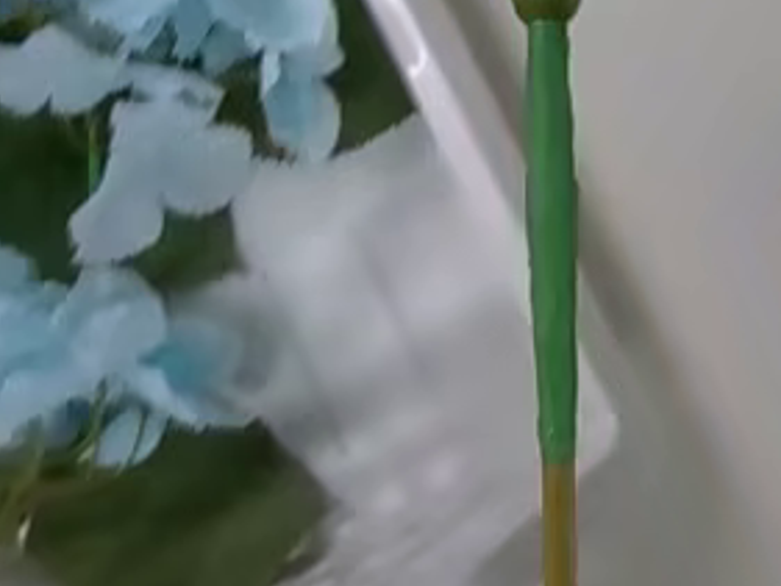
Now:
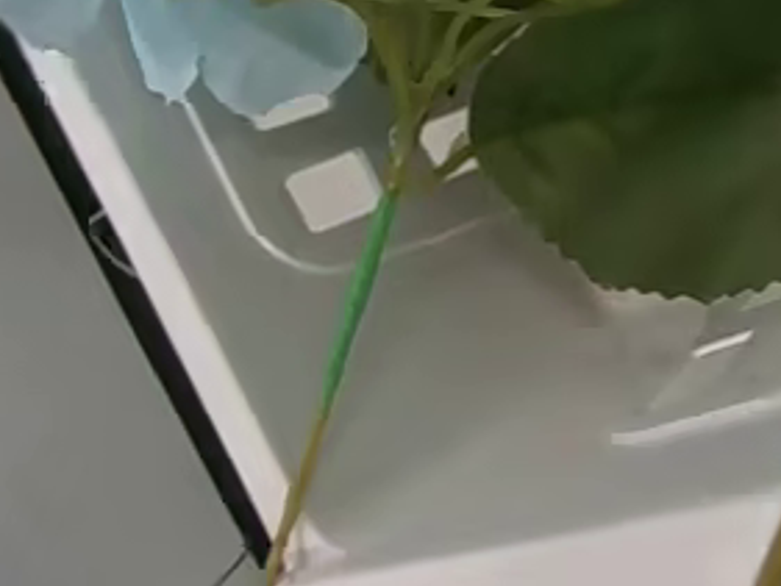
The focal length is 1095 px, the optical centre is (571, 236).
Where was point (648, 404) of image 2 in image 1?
out of view
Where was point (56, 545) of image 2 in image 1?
out of view
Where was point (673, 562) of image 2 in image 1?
out of view
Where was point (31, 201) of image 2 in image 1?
out of view
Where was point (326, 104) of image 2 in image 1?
out of view
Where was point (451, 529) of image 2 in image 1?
out of view
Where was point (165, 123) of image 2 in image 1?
out of view
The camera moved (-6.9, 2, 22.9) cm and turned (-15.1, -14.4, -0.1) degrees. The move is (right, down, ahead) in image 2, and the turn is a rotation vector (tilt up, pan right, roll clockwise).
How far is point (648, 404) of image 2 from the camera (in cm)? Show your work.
Match in image 1: out of view, so can't triangulate
Depth ≈ 20.0 cm
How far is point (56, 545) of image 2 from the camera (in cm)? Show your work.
Match in image 1: out of view, so can't triangulate
Depth ≈ 163.1 cm
